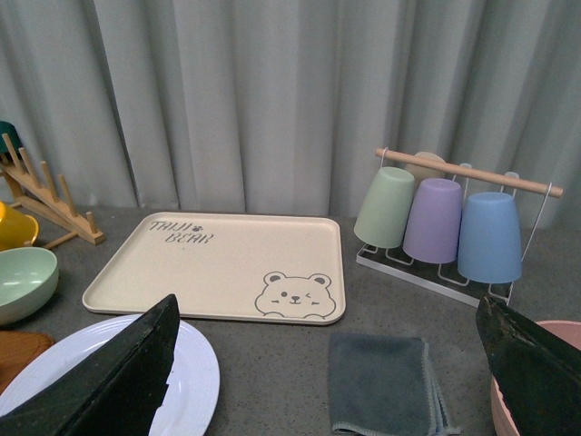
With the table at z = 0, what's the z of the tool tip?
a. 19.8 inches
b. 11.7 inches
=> b.
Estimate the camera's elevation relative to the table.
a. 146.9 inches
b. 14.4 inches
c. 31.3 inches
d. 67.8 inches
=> b.
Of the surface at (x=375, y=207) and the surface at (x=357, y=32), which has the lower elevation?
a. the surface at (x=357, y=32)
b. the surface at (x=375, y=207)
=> b.
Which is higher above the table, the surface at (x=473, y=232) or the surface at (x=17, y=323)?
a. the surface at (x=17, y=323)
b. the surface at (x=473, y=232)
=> b.
